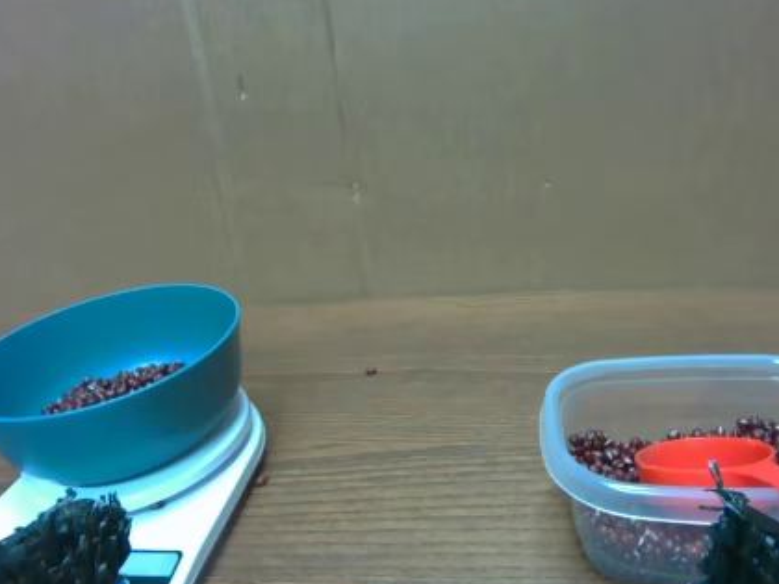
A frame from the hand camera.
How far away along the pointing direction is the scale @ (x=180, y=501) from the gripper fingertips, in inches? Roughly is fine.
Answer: 8
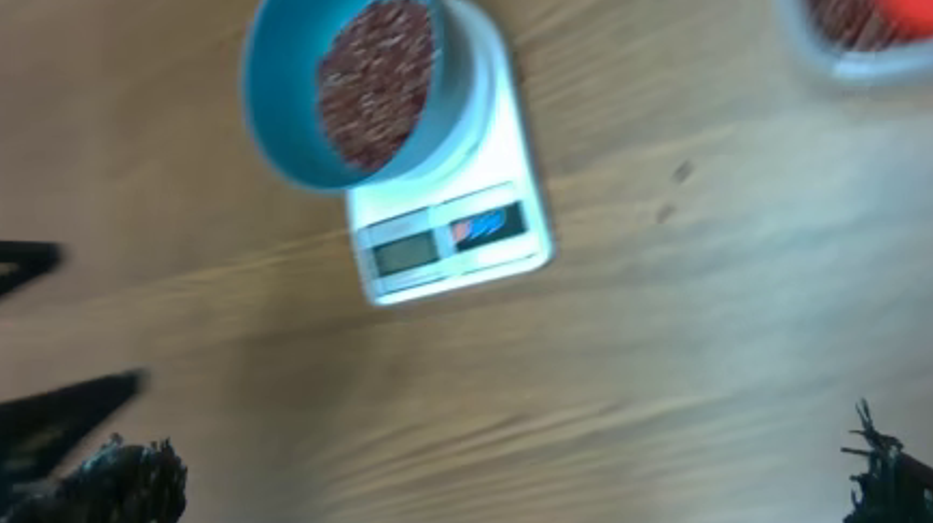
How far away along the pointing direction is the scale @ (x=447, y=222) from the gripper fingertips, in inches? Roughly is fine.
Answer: 15
